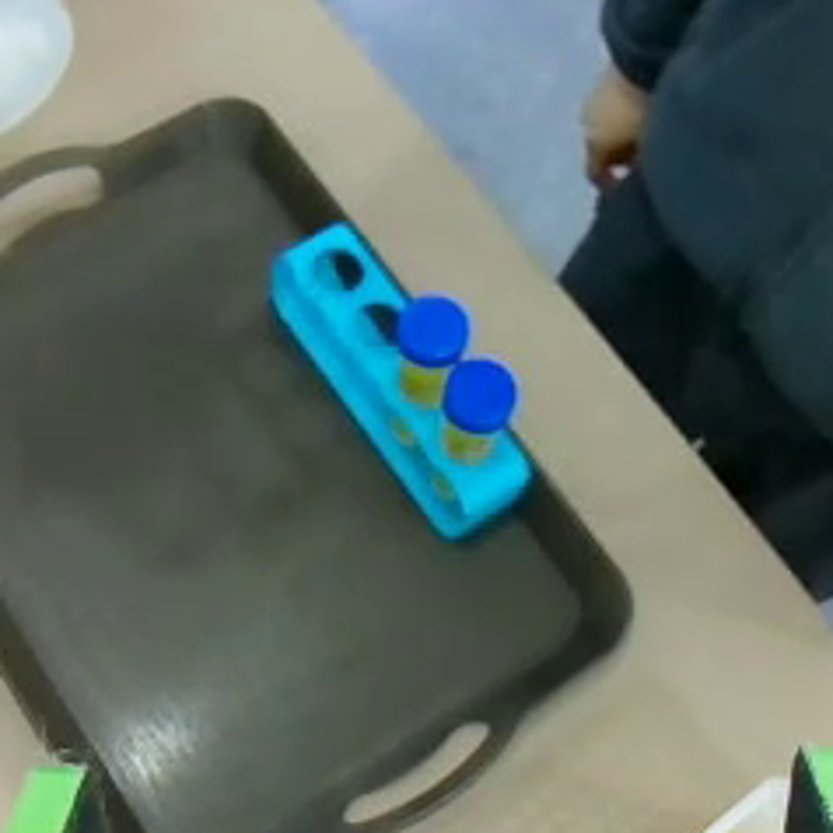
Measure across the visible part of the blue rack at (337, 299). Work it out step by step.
Real size ≈ 17.4 cm
Edge pixels: (297, 246), (497, 512)
Size in the image = √((497 - 297)² + (512 - 246)²) = 333 px
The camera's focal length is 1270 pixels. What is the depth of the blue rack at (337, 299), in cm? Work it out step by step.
Distance = focal length · real size / size in the image = 1270 · 17.4 / 333 = 66.4 cm
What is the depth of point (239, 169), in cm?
74.0
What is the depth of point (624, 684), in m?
0.647
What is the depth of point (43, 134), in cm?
73.8
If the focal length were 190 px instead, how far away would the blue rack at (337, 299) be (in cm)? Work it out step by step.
Distance = focal length · real size / size in the image = 190 · 17.4 / 333 = 9.9 cm
